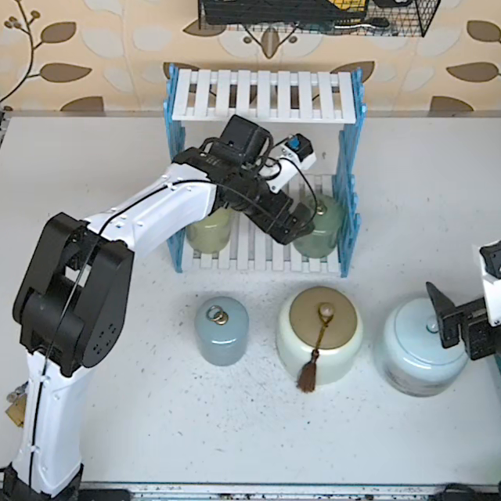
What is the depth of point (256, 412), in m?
0.848
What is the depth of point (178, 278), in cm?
98.8
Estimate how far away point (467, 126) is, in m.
1.222
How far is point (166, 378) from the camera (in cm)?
88.0
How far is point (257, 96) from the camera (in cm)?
118.2
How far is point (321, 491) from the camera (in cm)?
78.4
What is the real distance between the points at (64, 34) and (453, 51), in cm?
76.0
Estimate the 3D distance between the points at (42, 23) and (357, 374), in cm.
84.0
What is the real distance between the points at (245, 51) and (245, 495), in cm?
76.6
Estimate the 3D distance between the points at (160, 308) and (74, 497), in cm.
32.5
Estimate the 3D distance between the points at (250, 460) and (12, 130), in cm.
81.7
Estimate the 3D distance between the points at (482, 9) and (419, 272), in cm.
49.9
